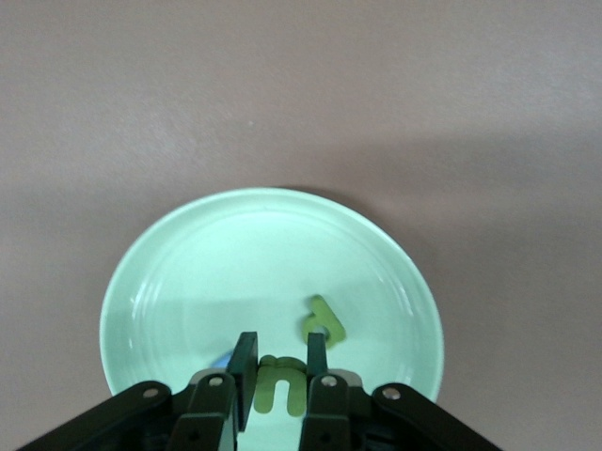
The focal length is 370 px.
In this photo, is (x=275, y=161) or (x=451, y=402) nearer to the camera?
(x=275, y=161)

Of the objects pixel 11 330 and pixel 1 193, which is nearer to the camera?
pixel 1 193

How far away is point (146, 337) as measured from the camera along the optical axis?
23.0 cm

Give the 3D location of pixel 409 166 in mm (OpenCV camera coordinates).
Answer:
(61, -36, 209)

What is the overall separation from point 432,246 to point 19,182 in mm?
257

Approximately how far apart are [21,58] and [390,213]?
9.15 inches

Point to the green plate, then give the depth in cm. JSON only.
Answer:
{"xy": [168, 282], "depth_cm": 22.5}

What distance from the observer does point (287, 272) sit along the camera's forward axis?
22.1 centimetres

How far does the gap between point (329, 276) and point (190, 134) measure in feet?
0.385

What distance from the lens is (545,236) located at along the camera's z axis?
0.213 m

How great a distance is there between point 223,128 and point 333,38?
79 mm

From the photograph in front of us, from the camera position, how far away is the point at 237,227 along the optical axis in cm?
21.5

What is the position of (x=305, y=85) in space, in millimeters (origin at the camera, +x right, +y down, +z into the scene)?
(1, -80, 204)

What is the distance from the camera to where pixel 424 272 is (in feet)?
0.727

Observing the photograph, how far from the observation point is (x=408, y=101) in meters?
0.202

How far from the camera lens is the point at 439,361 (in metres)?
0.203

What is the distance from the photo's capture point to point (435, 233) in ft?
0.709

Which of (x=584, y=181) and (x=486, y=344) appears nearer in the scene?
(x=584, y=181)
